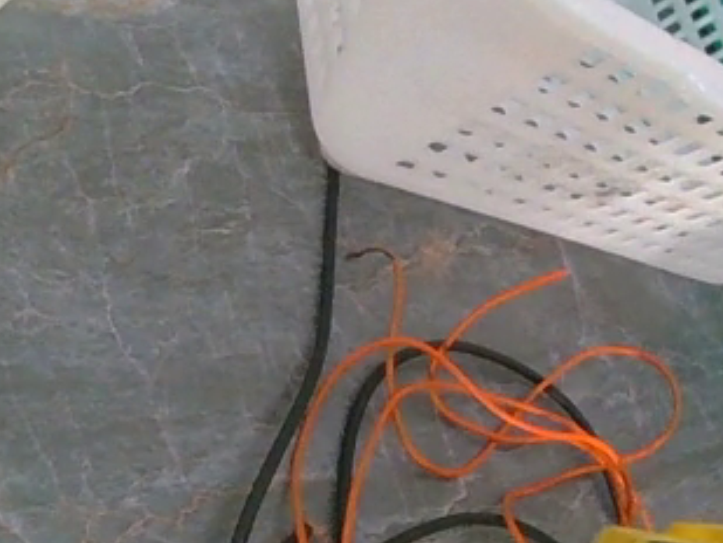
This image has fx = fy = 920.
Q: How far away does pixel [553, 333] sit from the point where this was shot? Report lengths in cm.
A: around 29.6cm
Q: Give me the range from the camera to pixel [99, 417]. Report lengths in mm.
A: around 197mm
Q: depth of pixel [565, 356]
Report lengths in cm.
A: around 29.3cm
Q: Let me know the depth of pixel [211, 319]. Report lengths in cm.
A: around 22.5cm
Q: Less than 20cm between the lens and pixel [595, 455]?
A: nope
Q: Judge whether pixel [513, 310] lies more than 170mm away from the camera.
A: yep
